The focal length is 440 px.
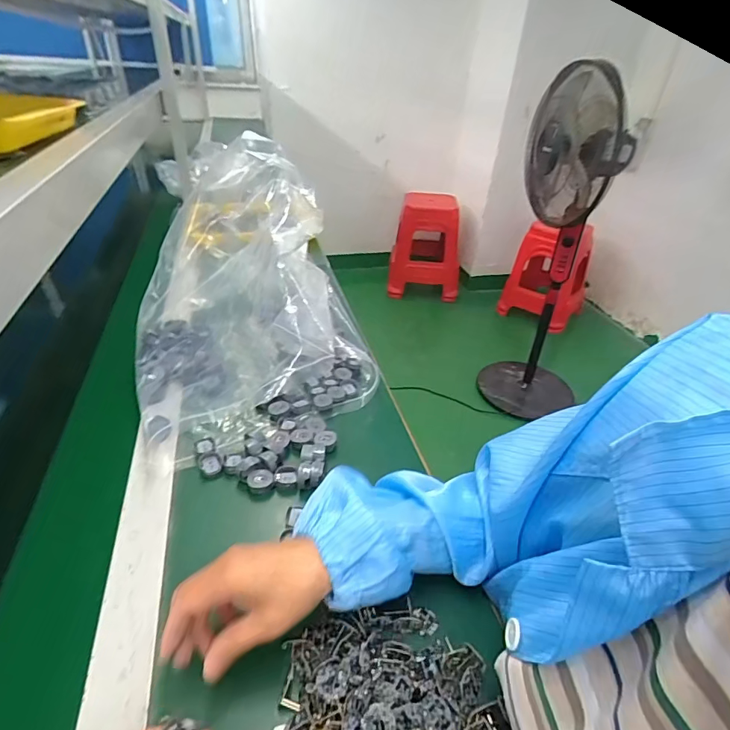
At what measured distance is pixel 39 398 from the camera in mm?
1244

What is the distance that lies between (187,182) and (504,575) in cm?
130.3

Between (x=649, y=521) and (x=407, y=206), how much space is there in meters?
2.221

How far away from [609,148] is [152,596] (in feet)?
4.679

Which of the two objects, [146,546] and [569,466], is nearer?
[569,466]

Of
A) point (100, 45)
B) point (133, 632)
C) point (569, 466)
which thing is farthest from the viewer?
point (100, 45)

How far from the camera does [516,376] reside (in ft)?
5.982

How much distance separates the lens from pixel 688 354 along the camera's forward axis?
9.84 inches

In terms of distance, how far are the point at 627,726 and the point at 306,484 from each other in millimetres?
346

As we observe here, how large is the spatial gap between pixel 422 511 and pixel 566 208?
4.161 ft

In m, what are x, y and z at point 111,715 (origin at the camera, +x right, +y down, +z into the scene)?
(-0.187, 0.258, 0.325)

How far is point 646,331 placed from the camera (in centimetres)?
211.3

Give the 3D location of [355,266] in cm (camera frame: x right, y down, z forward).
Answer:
(-5.6, -58.9, 262.9)

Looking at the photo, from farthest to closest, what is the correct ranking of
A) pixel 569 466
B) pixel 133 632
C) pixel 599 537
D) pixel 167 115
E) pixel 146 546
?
1. pixel 167 115
2. pixel 146 546
3. pixel 133 632
4. pixel 569 466
5. pixel 599 537

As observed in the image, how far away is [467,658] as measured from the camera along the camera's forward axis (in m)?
0.370

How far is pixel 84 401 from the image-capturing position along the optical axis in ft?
1.769

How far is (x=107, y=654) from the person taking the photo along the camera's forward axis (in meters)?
0.360

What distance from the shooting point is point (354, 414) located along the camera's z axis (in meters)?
0.610

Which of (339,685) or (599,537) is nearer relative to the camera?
(599,537)

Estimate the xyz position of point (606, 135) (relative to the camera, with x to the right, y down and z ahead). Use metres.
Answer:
(0.624, -0.593, 1.141)

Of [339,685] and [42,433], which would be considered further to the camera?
[42,433]

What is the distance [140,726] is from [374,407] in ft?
1.343

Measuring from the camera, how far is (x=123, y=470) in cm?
52.3
